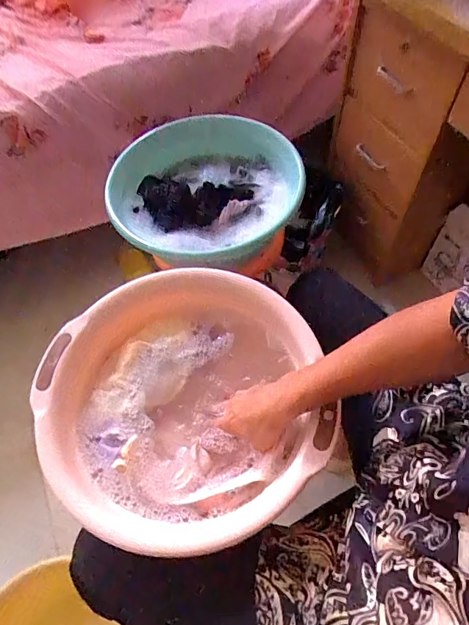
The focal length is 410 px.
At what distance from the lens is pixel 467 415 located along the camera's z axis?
1.626 ft

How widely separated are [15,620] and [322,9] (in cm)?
154.4

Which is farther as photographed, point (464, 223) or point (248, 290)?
point (464, 223)

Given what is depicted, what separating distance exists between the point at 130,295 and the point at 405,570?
461mm

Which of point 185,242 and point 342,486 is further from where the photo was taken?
point 342,486

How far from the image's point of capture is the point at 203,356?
0.599 m

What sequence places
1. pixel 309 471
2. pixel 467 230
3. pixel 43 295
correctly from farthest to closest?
pixel 43 295
pixel 467 230
pixel 309 471

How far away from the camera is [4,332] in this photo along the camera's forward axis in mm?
1285

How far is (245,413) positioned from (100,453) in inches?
7.86

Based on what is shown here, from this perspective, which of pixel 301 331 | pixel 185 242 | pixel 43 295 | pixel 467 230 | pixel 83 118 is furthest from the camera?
pixel 43 295

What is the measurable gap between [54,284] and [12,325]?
0.630ft

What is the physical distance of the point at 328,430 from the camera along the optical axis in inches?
19.02

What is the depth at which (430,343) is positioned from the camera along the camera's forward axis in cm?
40.7

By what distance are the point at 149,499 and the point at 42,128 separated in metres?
0.849

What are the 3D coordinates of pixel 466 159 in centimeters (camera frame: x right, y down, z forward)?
(53.6, -35.4, 94.5)

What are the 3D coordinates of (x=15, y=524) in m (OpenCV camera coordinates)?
(-0.582, 0.565, 1.090)

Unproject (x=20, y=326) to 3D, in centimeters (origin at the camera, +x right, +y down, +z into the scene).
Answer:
(-68.1, 4.6, 130.2)

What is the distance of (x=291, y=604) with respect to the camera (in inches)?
17.08

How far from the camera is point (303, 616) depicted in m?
0.424

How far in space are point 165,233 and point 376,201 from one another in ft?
2.580

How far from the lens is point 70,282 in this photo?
127.9cm

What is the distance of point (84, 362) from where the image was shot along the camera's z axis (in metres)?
0.580

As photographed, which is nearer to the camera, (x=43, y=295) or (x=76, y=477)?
(x=76, y=477)
